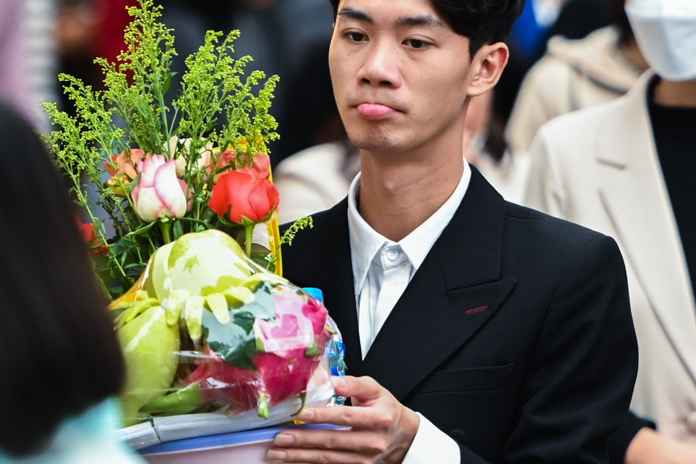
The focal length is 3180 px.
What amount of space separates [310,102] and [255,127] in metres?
4.04

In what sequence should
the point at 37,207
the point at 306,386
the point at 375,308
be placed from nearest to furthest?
the point at 37,207, the point at 306,386, the point at 375,308

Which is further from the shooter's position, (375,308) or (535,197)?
(535,197)

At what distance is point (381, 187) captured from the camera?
19.2 feet

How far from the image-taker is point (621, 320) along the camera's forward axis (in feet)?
18.8

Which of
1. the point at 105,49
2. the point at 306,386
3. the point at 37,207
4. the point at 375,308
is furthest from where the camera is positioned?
the point at 105,49

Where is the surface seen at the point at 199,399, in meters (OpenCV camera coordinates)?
(-0.23, 0.26, 4.89)

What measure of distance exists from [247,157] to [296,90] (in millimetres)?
4146

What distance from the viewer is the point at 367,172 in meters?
5.94

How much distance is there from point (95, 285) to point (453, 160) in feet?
7.11

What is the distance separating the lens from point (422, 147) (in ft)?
19.0

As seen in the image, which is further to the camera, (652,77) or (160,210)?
(652,77)

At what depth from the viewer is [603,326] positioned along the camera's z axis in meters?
5.65

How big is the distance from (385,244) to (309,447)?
0.91 m

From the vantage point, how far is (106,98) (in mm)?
5551

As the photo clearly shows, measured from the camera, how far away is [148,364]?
15.8 ft

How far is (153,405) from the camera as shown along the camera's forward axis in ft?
16.0

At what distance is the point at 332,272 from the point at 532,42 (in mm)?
6219

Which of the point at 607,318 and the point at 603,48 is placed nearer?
the point at 607,318

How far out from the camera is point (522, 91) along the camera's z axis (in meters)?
9.74

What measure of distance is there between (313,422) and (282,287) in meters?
0.24

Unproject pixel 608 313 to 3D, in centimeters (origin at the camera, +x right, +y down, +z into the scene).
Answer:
(47, 15, 568)

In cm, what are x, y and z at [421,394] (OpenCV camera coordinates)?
(13, 28, 555)
